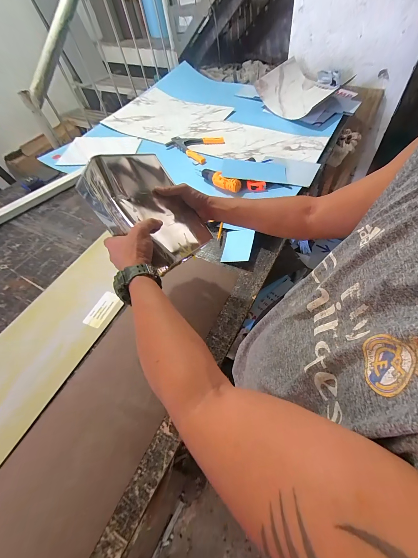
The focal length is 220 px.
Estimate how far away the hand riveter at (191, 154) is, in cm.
112.0
